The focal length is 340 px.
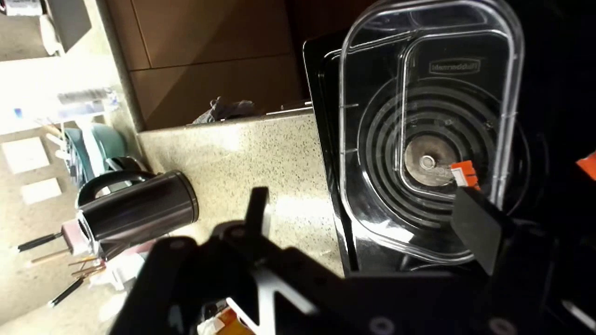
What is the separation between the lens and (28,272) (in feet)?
4.599

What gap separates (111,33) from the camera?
43.26 inches

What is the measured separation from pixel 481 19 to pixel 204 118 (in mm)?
757

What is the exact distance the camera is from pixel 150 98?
1.138 metres

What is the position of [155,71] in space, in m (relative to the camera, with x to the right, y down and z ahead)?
(-0.485, -0.323, 1.144)

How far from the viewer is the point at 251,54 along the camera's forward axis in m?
1.382

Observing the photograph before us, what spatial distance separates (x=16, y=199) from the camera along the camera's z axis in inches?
55.41

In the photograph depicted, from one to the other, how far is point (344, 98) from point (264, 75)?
110.1cm

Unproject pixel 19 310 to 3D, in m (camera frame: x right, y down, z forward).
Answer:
(-1.127, 0.570, 1.372)

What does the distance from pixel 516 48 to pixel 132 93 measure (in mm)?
1130

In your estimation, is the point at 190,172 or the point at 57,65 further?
the point at 57,65

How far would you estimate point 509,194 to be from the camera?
0.991 feet

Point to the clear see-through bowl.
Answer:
(343,102)

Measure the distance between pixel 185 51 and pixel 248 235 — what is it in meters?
1.230

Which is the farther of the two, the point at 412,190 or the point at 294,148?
the point at 294,148

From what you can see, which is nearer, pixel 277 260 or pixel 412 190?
pixel 277 260

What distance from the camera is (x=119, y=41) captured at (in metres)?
1.103

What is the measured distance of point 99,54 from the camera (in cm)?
117.0
